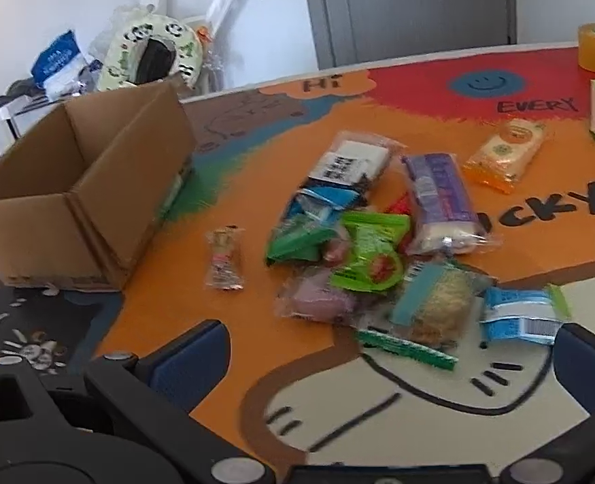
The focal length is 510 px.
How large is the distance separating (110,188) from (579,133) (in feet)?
1.427

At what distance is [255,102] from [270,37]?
1.494 meters

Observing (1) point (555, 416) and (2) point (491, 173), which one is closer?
(1) point (555, 416)

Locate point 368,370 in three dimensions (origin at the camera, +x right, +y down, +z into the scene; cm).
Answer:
(4.1, 7.7, 29.5)

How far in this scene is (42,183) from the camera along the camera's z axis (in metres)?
0.496

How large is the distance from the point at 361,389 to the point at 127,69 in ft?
5.827

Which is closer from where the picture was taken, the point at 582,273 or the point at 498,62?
the point at 582,273

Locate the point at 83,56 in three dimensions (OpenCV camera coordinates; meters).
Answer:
(-0.997, -0.803, 2.053)

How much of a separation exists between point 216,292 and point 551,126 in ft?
1.186

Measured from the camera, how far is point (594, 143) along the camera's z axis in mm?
419

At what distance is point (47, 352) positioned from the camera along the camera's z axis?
36.7cm

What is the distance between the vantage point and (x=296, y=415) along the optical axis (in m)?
0.283

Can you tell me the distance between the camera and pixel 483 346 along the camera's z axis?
0.287 metres

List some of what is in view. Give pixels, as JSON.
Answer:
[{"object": "bench", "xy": [545, 355]}]

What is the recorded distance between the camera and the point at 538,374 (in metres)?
0.260

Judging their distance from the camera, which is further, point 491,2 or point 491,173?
point 491,2

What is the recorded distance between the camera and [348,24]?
1.957 m

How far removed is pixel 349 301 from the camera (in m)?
0.311
